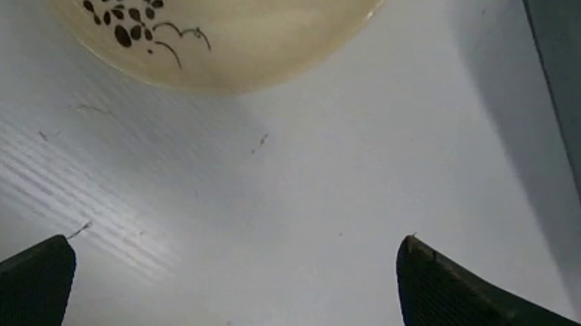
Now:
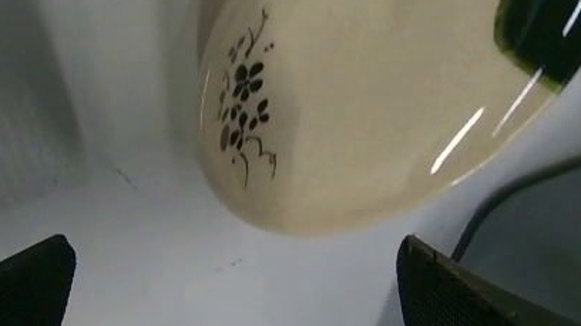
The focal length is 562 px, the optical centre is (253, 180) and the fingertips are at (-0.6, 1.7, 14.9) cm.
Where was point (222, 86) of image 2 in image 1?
out of view
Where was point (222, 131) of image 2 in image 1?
[115, 32]
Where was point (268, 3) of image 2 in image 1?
out of view
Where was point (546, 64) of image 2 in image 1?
out of view
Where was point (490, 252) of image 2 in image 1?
[556, 9]
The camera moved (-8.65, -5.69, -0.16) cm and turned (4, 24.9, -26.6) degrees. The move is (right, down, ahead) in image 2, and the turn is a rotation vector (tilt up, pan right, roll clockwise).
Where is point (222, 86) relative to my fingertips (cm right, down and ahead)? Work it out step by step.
Same point in image 1: out of view, so can't triangulate
Depth ≈ 15.0 cm
Right of the camera = (x − centre x) × depth ÷ focal length = (222 − 253) × 15.0 ÷ 562 = -0.8 cm
Down from the camera = (y − centre y) × depth ÷ focal length = (86 − 180) × 15.0 ÷ 562 = -2.5 cm
Offset = (right, down, depth) − fingertips = (-0.8, -2.5, 15.0) − (-0.6, 1.7, 14.9) = (-0.2, -4.2, 0.1) cm
Between the fingers? no
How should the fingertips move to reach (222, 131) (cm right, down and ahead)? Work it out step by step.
Same point in image 1: (115, 32)
Lens distortion: small
Without the rotation = (115, 32) rotated by (-4, -24.9, 26.6) degrees = (-82, -69)
Shift in x = -82 − 222 = -304 px
Pixels from centre = -82 − 253 = -335 px
Depth = (focal length × move right − pixels from centre × move ahead) ÷ shift = (562 × (-8.65) − (-335) × (-0.16)) ÷ (-304) = (-4861.3 − 53.6) ÷ (-304) = -4914.9 ÷ (-304) = 16.2 cm
Right of the camera = (x − centre x) × depth ÷ focal length = (222 − 253) × 16.2 ÷ 562 = -0.9 cm
Down from the camera = (y − centre y) × depth ÷ focal length = (131 − 180) × 16.2 ÷ 562 = -1.4 cm
Offset = (right, down, depth) − fingertips = (-0.9, -1.4, 16.2) − (-0.6, 1.7, 14.9) = (-0.3, -3.1, 1.3) cm
Between the fingers? no
